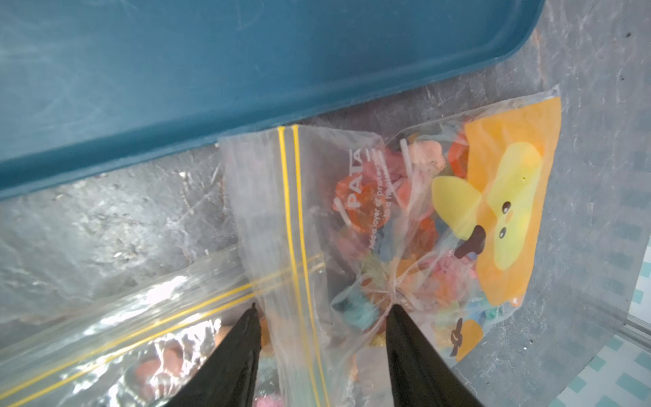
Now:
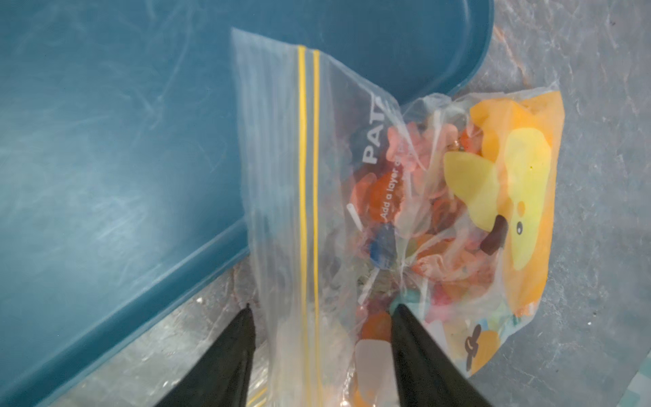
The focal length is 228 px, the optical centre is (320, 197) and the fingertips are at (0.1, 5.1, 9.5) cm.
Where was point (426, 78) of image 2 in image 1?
[467, 42]
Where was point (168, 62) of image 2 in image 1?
out of view
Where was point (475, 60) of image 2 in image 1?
[513, 44]
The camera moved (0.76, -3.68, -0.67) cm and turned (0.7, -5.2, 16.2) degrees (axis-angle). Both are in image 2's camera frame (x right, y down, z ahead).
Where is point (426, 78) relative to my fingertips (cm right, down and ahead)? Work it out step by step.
In image 1: (467, 42)
Lens distortion: small
Corrected for the turn = (467, 42) rotated by (-0.7, 5.2, -16.2) degrees = (444, -2)
Parallax in y = -2 - 78 = -80 px
Pixels from centre = -2 - 197 = -199 px
Depth = (focal length * move down - pixels from centre * move ahead) / parallax = (228 * (-3.68) - (-199) * (-0.67)) / (-80) = (-839.04 - 133.33) / (-80) = -972.37 / (-80) = 12.2 cm
Right of the camera ~ 5.7 cm
Down from the camera ~ -5.9 cm
Offset = (right, down, depth) - fingertips = (5.7, -5.9, 12.2) - (0.1, 5.1, 9.5) = (5.6, -11.0, 2.7) cm
Between the fingers? no
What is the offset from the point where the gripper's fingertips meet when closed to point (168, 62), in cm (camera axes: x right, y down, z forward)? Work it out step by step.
In image 1: out of view, so can't triangulate
Estimated depth ~ 8.4 cm
Right of the camera ~ -5.6 cm
Down from the camera ~ -4.6 cm
Offset = (right, down, depth) - fingertips = (-5.6, -4.6, 8.4) - (0.1, 5.1, 9.5) = (-5.7, -9.7, -1.1) cm
Between the fingers? no
